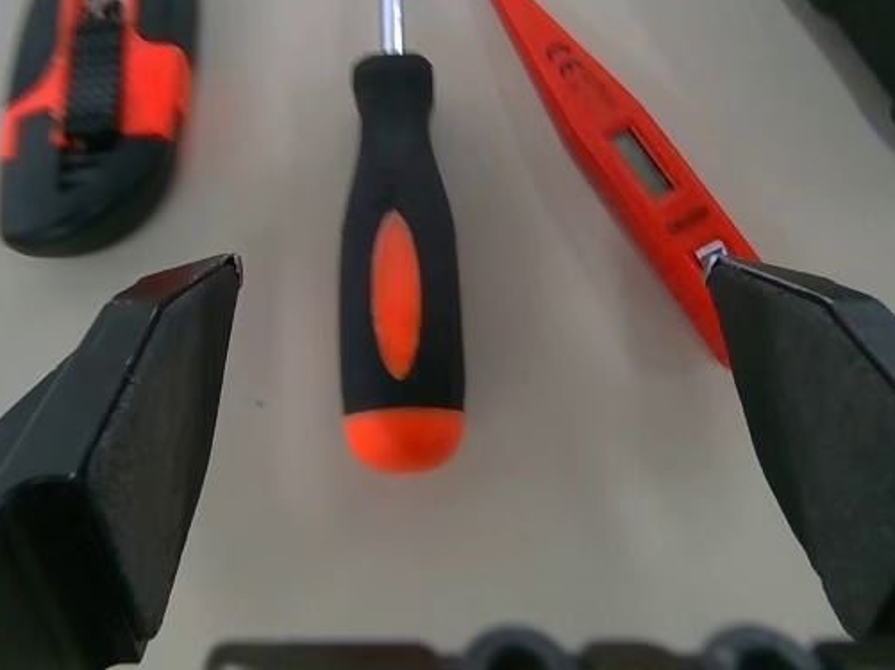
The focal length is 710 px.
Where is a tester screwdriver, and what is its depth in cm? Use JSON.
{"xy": [608, 142], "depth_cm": 14.7}
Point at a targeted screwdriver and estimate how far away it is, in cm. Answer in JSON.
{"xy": [399, 297], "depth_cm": 12.7}
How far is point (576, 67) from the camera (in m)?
0.153
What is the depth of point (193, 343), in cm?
8.3
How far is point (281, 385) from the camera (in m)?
0.145
